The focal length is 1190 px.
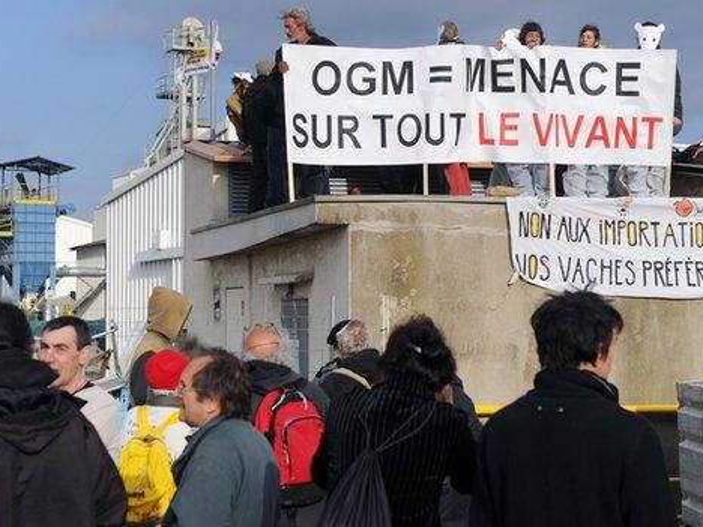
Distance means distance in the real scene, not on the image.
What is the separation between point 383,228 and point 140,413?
4482 mm

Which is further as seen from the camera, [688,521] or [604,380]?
[688,521]

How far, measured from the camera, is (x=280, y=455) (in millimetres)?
6113

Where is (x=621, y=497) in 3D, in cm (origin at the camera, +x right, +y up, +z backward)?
(88, -77, -388)

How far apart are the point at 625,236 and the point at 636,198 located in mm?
364

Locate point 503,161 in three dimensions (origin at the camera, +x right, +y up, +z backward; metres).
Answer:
(1.42, 0.95, -11.07)

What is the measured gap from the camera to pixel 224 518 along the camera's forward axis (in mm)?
4620

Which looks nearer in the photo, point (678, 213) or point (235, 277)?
point (678, 213)

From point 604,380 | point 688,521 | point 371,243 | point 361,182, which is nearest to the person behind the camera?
point 604,380

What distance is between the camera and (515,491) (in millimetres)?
4032

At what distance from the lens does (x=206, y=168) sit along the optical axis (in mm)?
14062

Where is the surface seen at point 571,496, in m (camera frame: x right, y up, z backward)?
(0.73, -0.77, -3.92)

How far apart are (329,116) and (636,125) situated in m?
2.90

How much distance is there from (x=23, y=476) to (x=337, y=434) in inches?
49.6

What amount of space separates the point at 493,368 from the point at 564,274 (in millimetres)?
1103

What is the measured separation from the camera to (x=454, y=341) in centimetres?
1056

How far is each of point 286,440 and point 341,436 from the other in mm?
1274

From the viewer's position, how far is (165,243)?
1560 cm

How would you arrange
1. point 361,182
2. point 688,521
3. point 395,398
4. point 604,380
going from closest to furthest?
point 604,380, point 395,398, point 688,521, point 361,182

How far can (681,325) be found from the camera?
11098 mm

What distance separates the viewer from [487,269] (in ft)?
35.1

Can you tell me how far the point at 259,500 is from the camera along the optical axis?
4760 mm

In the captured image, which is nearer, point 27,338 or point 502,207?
point 27,338
